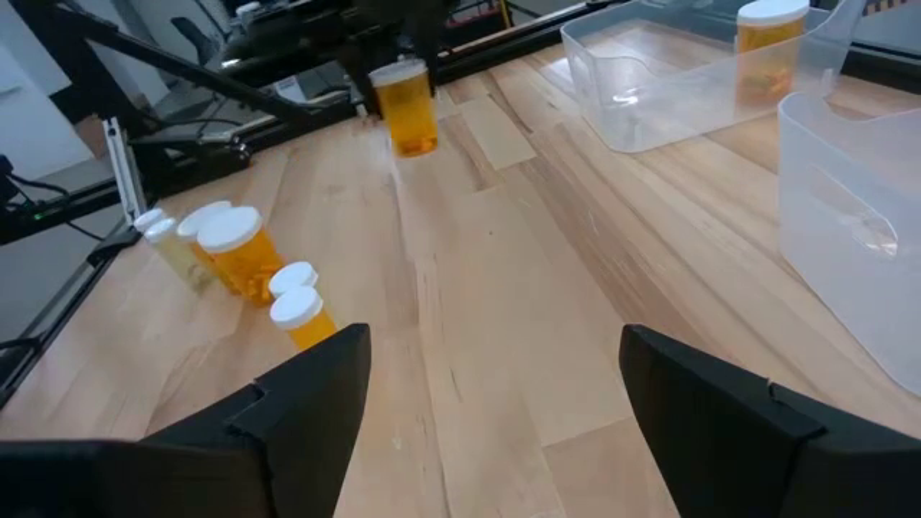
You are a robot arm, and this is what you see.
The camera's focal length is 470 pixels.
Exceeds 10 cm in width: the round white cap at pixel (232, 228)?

Nope.

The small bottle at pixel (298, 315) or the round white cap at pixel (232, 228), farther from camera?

round white cap

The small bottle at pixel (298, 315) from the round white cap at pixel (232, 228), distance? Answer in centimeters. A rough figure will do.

13

